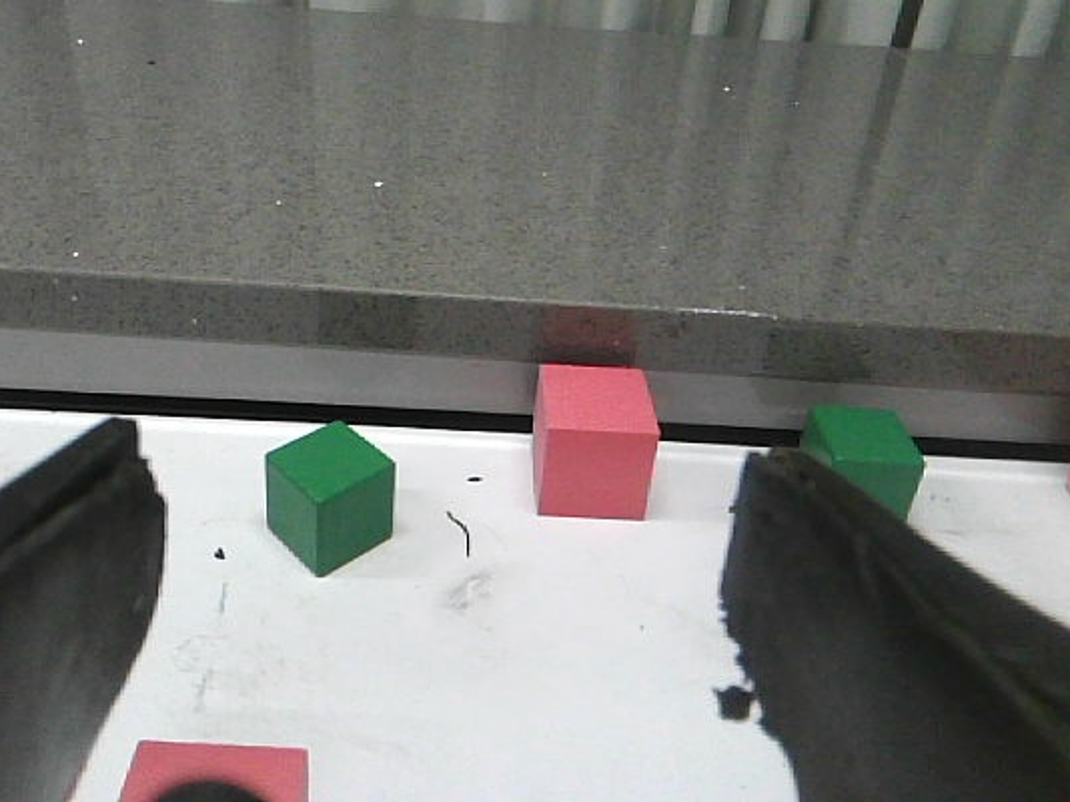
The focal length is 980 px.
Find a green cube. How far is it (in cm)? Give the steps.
Pixel: (331, 482)
Endpoints: (270, 529), (389, 461)
Size in pixels = √((389 - 270)² + (529 - 461)²) = 137 px
Real size ≈ 7.4 cm
Depth = focal length × real size / size in pixels = 980 × 7.4 / 137 = 52.9 cm
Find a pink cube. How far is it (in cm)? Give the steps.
Pixel: (594, 412)
Endpoints: (592, 517), (599, 367)
Size in pixels = √((599 - 592)² + (517 - 367)²) = 150 px
Real size ≈ 8.4 cm
Depth = focal length × real size / size in pixels = 980 × 8.4 / 150 = 54.9 cm
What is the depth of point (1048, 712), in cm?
6.6
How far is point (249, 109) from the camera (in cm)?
81.5
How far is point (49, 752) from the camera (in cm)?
8.8
